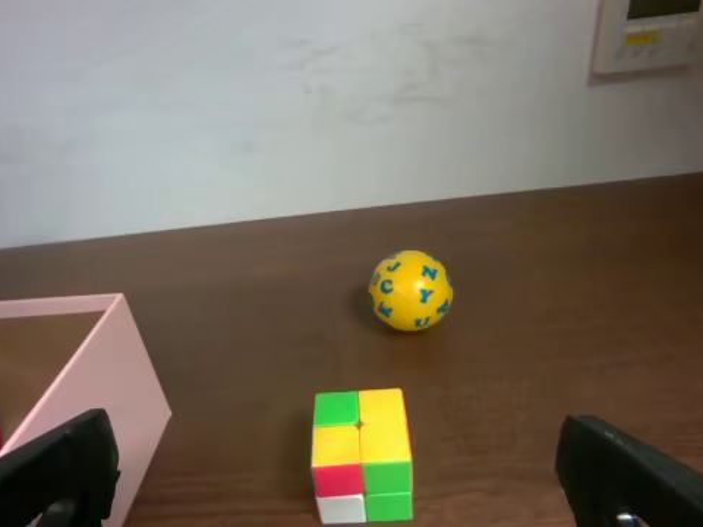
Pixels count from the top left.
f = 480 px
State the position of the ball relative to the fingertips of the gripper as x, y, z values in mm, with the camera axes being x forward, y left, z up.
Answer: (262, -51, 19)
